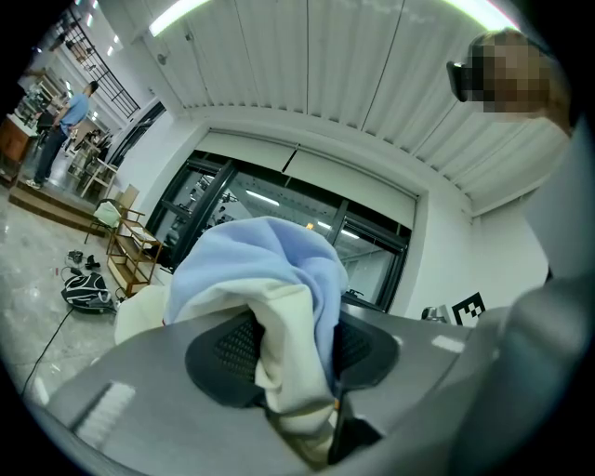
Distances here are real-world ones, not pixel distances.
How far would I have to move to get from pixel (393, 297) to pixel (404, 163) in a straight line? Reply in plain English.
Answer: Looks like 1.56 m.
what depth is pixel (220, 140) at
Reply in plain English.
Answer: Estimated at 1.85 m.
What's the camera depth reading for pixel (393, 297)? Reply in plain English.
Answer: Somewhere near 1.28 m.
Depth to pixel (404, 163), please. Reply in plain English.
Answer: Its depth is about 1.30 m.
